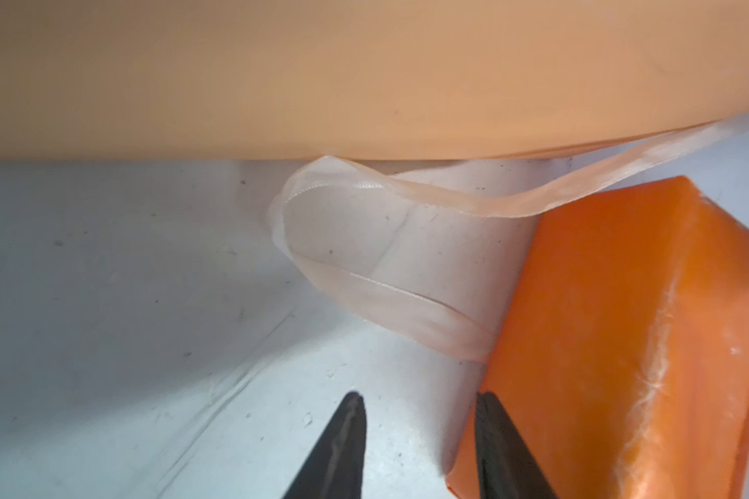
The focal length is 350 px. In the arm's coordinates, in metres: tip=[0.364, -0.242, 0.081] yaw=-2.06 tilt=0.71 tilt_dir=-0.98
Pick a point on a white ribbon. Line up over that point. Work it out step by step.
White ribbon: pixel (366, 295)
Where the gripper would land: (372, 359)
Gap right in the picture ~ -0.003 m
Gap up in the picture ~ 0.025 m
Picture right, in the arm's axes = (cos(yaw), sin(yaw)) = (cos(-2.06), sin(-2.06)) = (-0.470, -0.883)
Picture up, in the arm's axes = (-sin(yaw), cos(yaw)) = (0.883, -0.470)
Move = gap right * picture right + gap up * picture up = -0.003 * (-0.470, -0.883) + 0.025 * (0.883, -0.470) = (0.023, -0.009) m
New position = tip + move = (0.364, -0.242) + (0.023, -0.009) = (0.387, -0.251) m
Length of the move = sqrt(0.023**2 + (-0.009)**2) = 0.025 m
Lined up already (within 0.02 m)? 0.025 >= 0.02, so no
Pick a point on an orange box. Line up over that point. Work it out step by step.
Orange box: pixel (638, 338)
Where the gripper would land: (372, 359)
Gap right in the picture ~ 0.066 m
Gap up in the picture ~ 0.016 m
Picture right, in the arm's axes = (cos(yaw), sin(yaw)) = (cos(-2.06), sin(-2.06)) = (-0.470, -0.883)
Picture up, in the arm's axes = (-sin(yaw), cos(yaw)) = (0.883, -0.470)
Move = gap right * picture right + gap up * picture up = 0.066 * (-0.470, -0.883) + 0.016 * (0.883, -0.470) = (-0.017, -0.066) m
New position = tip + move = (0.364, -0.242) + (-0.017, -0.066) = (0.347, -0.308) m
Length of the move = sqrt((-0.017)**2 + (-0.066)**2) = 0.068 m
Lined up already (within 0.02 m)? 0.068 >= 0.02, so no
